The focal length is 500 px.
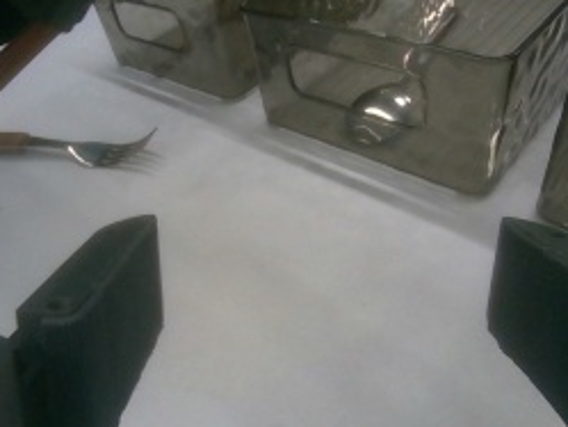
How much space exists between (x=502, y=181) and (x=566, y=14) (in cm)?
8.2

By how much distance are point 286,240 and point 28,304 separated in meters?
0.185

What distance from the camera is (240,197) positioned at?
10.94 inches

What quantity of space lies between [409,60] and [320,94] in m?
0.075

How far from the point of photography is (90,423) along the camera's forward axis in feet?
0.224

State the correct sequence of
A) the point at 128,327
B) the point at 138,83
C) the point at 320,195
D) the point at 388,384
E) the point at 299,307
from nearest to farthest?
the point at 128,327, the point at 388,384, the point at 299,307, the point at 320,195, the point at 138,83

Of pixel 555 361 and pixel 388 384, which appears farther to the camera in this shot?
pixel 388 384

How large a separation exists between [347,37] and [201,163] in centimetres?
12.0

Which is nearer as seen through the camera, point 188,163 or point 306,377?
point 306,377

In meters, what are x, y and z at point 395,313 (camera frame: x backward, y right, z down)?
(-0.210, 0.047, 0.042)

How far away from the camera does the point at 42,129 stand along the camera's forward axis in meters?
0.367

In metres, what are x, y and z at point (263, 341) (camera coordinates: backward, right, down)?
(-0.210, -0.009, 0.054)

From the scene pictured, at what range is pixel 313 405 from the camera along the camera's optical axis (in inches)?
7.37

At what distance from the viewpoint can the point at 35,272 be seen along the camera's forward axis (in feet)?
0.850

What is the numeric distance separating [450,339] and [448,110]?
0.100 metres

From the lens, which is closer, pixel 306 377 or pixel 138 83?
pixel 306 377

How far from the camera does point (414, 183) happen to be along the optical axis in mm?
264

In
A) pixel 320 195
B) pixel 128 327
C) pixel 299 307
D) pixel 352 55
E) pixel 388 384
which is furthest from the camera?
pixel 320 195

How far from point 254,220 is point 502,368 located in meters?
0.136

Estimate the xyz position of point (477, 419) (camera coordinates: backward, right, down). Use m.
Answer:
(-0.175, 0.068, 0.073)

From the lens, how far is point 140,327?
8.6 centimetres

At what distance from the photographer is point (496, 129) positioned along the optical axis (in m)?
0.222

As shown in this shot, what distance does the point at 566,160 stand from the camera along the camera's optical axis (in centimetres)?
20.3
